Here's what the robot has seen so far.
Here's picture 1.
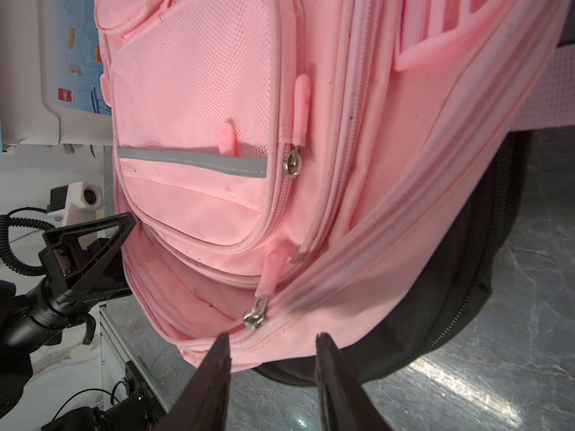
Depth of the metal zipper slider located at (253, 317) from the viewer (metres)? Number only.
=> 0.114
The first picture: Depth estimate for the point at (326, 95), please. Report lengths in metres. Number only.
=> 0.101
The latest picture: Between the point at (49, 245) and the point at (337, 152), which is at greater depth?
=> point at (49, 245)
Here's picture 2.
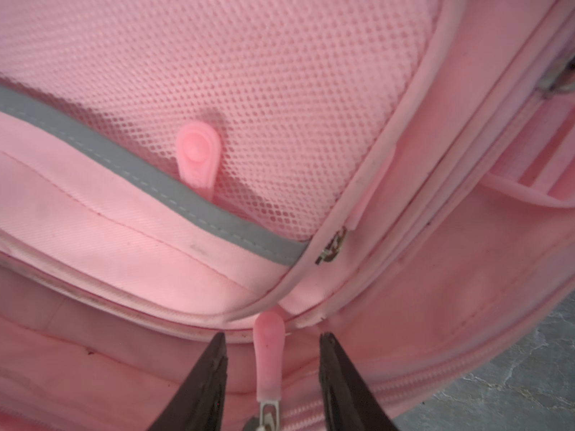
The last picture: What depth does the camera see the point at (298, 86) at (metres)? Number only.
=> 0.065
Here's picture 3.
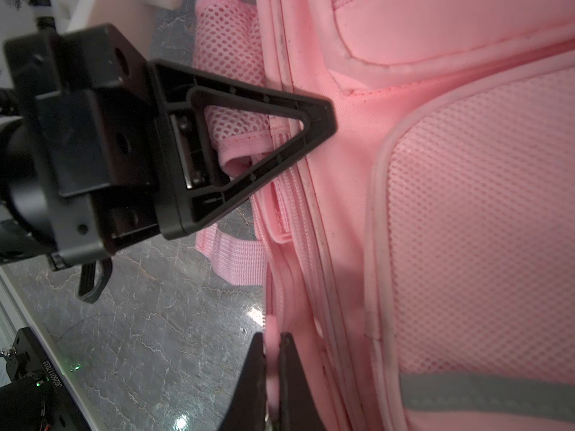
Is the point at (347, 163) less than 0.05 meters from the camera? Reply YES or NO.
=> NO
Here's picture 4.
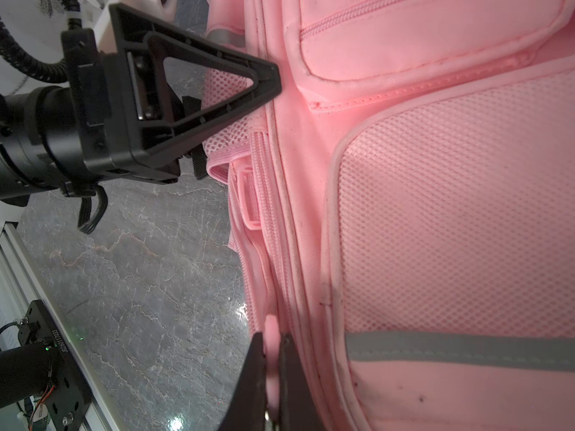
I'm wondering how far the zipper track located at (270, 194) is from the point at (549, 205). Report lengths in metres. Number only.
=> 0.105
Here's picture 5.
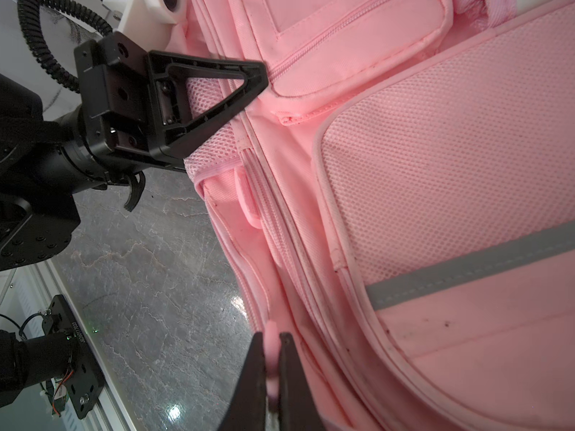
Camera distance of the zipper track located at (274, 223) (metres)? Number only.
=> 0.146
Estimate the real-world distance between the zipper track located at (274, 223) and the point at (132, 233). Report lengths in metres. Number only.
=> 0.350
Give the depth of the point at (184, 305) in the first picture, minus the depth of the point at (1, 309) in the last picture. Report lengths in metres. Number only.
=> -0.355
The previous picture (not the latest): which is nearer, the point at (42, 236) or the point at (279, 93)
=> point at (279, 93)
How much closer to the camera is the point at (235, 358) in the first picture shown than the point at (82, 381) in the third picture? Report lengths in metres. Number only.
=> 0.163
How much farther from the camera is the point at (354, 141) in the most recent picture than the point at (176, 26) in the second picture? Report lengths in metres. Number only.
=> 0.077
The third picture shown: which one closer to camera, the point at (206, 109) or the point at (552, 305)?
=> point at (552, 305)
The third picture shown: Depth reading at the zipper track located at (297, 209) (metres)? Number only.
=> 0.122
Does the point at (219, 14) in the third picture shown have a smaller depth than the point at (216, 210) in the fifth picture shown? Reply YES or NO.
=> YES
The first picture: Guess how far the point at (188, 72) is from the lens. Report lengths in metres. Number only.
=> 0.139
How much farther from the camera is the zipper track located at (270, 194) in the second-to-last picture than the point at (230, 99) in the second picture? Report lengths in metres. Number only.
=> 0.058
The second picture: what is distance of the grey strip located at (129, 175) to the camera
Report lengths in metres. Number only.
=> 0.075
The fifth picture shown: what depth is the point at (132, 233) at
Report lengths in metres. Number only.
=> 0.387
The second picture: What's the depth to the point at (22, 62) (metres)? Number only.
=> 0.068
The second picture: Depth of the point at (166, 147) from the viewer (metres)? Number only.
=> 0.075
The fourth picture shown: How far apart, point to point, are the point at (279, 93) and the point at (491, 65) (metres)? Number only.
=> 0.093
